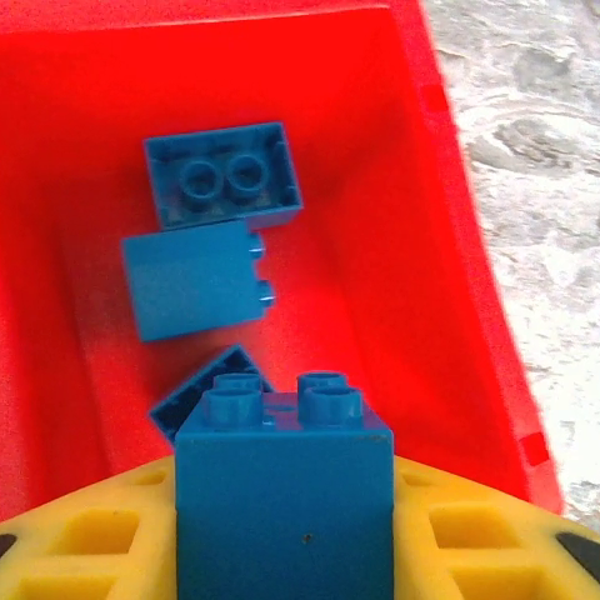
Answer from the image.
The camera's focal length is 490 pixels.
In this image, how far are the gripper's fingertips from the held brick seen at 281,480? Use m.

From the fingertips, the distance to the held brick seen at 281,480 comes to 0.026 meters.

